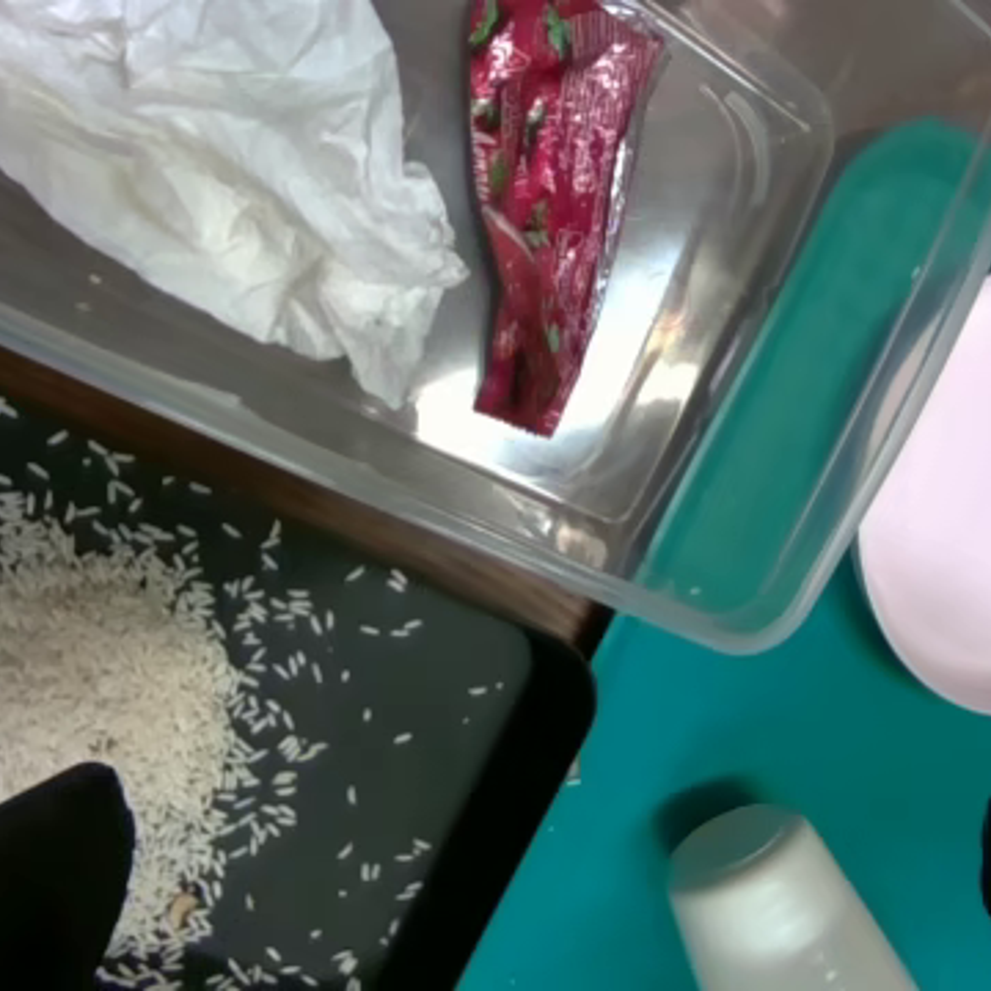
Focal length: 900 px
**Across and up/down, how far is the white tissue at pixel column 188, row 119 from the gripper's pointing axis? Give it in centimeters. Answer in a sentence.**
Shift 9.7 cm left and 5.9 cm up.

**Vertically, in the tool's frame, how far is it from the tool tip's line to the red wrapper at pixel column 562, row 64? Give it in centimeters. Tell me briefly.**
7.1 cm up in the tool frame.

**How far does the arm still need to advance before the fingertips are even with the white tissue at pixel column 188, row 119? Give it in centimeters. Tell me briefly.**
18.0 cm ahead.

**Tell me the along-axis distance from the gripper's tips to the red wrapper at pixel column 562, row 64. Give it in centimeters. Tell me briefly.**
Approx. 21.3 cm.

